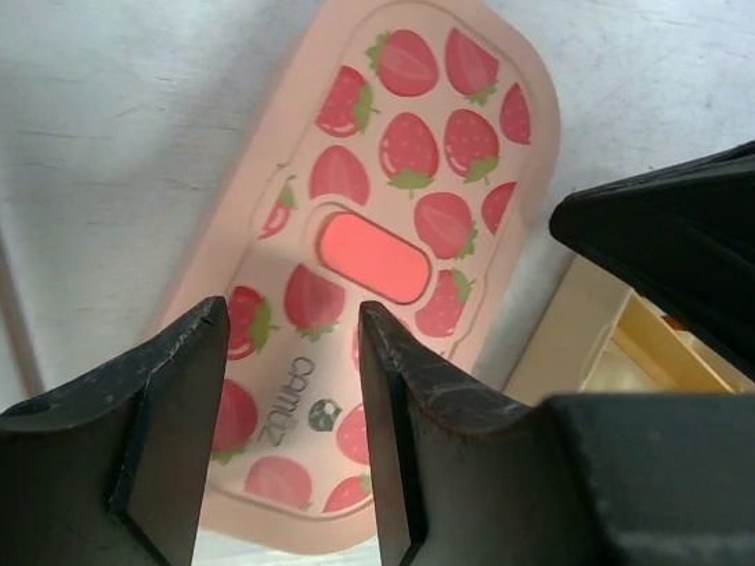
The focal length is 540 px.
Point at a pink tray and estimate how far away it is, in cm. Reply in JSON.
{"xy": [390, 183], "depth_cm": 17.0}
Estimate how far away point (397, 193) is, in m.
0.171
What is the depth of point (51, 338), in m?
0.185
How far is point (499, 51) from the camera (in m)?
0.181
